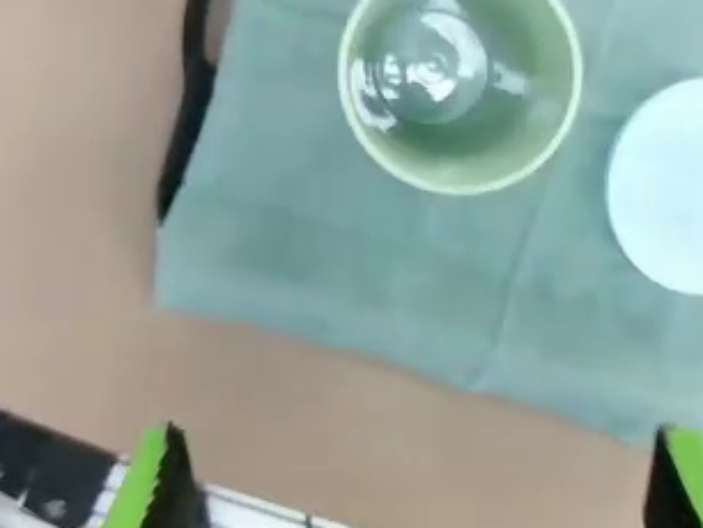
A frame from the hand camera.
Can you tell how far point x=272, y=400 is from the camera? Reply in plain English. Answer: Somewhere near 19.8 inches.
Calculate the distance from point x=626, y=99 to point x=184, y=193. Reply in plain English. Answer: Just about 9.9 inches.
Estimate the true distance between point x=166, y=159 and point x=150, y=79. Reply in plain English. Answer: Looks like 2.0 inches.
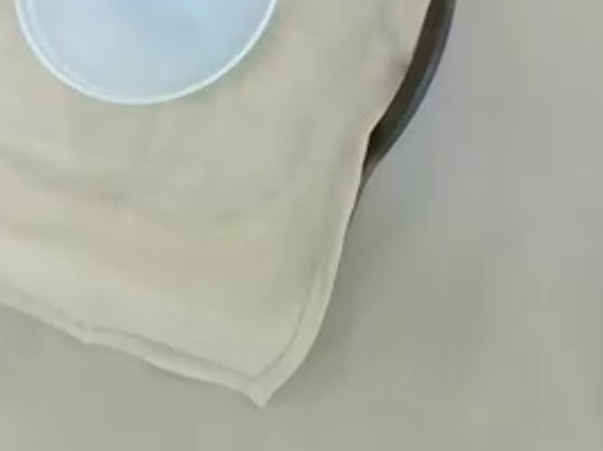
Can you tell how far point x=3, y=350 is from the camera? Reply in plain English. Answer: Somewhere near 16.3 inches.
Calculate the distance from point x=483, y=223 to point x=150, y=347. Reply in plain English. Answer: Just about 7.0 inches.
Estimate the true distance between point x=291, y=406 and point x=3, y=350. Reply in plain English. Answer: Looks like 6.1 inches.
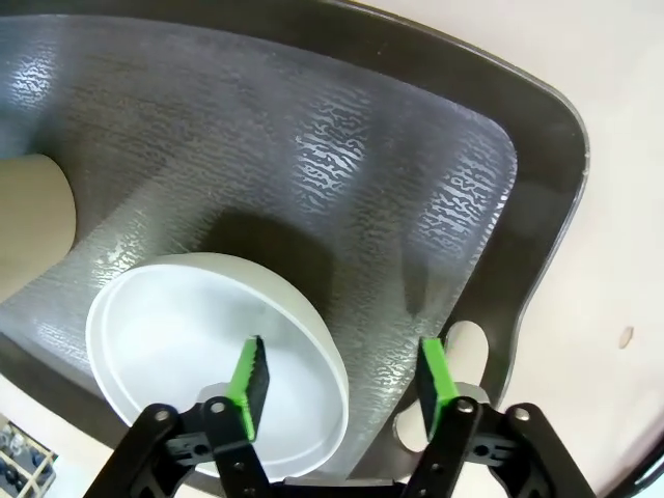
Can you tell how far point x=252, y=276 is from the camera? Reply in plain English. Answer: Somewhere near 4.8 inches.
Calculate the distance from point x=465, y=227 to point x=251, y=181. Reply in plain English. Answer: Just about 3.7 inches.
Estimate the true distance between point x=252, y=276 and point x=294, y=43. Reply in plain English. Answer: Looks like 3.7 inches.
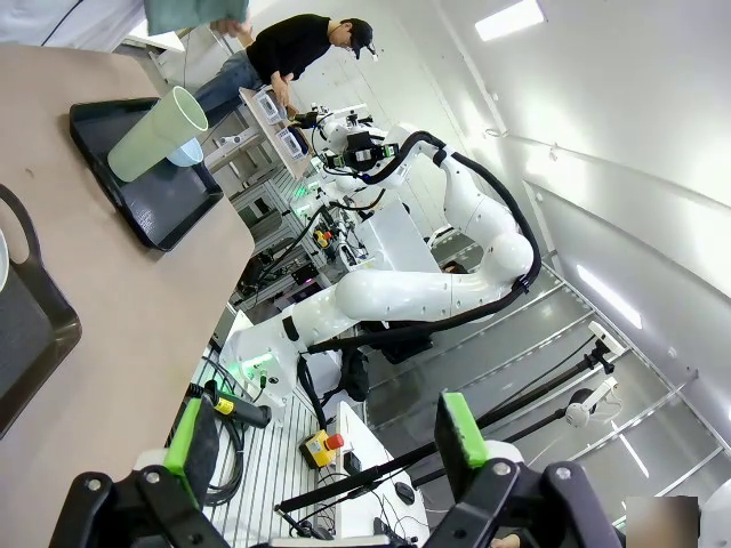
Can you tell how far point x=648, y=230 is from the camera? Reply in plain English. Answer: Somewhere near 92.8 inches.
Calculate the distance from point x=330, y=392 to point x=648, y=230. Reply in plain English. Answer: Just about 94.3 inches.
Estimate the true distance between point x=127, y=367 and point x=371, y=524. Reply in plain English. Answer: Looks like 31.8 inches.
